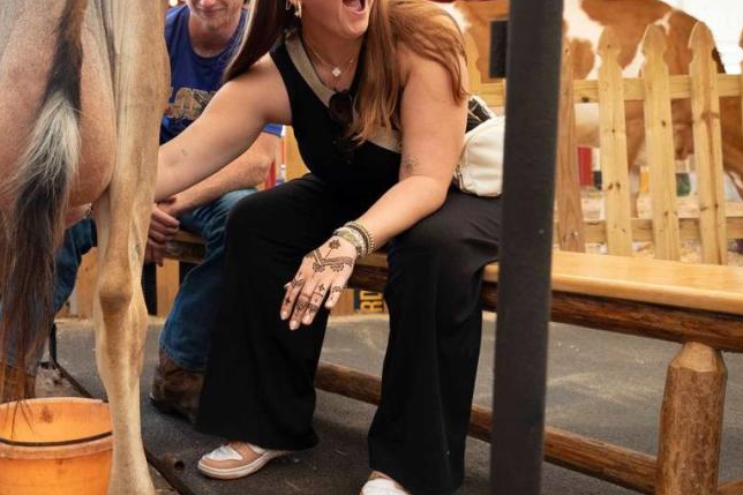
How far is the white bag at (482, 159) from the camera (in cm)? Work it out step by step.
Edges: (487, 110), (482, 197)
Real size ~ 22.7 cm
Size in the image = sqrt((487 - 482)**2 + (197 - 110)**2) = 87 px
Focal length ~ 890 px
Distance = focal length * real size / size in the image = 890 * 22.7 / 87 = 232.2 cm
